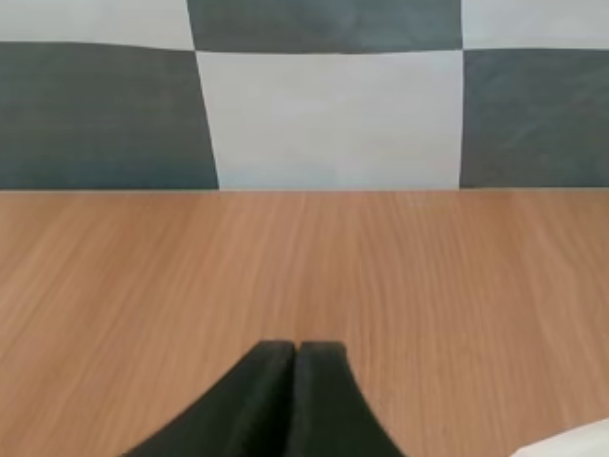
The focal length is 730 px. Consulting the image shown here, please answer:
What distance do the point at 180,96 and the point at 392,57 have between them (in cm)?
13.0

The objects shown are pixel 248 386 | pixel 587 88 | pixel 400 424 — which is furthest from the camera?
pixel 587 88

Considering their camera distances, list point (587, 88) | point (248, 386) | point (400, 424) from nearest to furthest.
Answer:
1. point (248, 386)
2. point (400, 424)
3. point (587, 88)

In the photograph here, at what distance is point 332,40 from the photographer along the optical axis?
40.8 cm

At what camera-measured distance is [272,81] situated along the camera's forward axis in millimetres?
428

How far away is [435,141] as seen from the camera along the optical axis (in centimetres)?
43.3

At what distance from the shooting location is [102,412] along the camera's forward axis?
320 mm

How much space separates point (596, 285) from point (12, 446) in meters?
0.27

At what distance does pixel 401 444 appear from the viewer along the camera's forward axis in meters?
0.29

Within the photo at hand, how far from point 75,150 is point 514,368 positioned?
12.01 inches

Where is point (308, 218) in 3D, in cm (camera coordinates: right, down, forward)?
(0.3, -0.7, 43.7)

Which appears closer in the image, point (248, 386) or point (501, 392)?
point (248, 386)

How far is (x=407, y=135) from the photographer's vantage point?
434 mm

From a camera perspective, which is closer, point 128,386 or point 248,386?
point 248,386

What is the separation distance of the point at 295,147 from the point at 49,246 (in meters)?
0.15

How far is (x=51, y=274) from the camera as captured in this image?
41.0cm

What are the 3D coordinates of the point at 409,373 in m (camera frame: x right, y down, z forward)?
(0.046, 0.063, 0.321)

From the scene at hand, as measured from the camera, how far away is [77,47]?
43.5 cm

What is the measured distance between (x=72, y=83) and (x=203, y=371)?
0.698 ft

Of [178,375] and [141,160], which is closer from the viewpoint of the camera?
[178,375]

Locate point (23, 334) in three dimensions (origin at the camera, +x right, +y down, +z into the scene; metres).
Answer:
(-0.135, 0.051, 0.370)

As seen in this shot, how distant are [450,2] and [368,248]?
0.14m

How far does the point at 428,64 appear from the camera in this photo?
40.7cm
